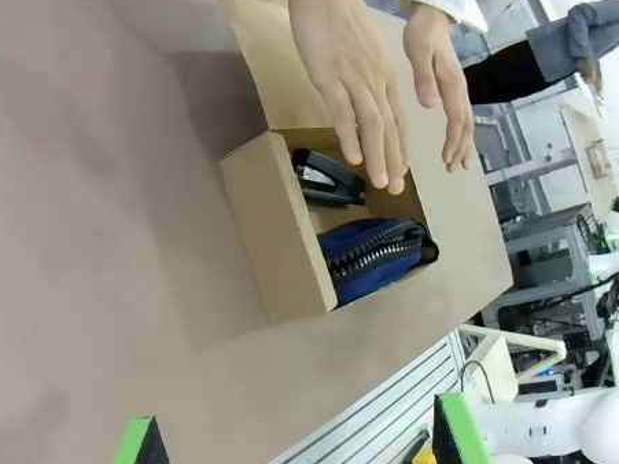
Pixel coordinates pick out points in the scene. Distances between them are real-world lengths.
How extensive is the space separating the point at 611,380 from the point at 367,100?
2.61m

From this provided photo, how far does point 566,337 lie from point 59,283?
2.84 meters

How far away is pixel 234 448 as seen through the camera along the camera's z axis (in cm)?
43.6

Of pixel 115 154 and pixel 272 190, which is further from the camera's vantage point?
pixel 272 190

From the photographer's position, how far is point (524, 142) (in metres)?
3.76

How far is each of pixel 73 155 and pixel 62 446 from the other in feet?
0.80

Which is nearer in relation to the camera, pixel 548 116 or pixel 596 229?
pixel 596 229

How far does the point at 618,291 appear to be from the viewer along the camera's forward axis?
2.47m

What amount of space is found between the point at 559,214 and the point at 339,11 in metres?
2.76

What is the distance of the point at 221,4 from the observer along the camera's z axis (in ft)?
1.55

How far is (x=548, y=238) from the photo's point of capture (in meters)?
2.54

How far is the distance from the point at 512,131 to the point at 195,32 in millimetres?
3757

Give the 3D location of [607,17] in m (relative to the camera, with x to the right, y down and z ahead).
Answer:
(1.454, -1.080, 1.980)

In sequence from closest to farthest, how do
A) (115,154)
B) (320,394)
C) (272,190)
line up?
(115,154)
(272,190)
(320,394)

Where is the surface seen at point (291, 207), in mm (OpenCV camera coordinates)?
(-16, -22, 459)

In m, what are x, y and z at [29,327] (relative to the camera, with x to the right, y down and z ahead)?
(-0.213, 0.069, 0.332)

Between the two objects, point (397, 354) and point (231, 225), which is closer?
point (231, 225)

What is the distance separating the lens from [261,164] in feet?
1.55

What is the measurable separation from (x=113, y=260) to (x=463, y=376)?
85.6 cm

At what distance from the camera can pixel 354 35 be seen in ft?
1.29

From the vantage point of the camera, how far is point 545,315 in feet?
8.63

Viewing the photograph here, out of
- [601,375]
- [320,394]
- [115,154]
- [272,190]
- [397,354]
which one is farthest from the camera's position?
[601,375]

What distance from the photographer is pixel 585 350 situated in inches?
101.81
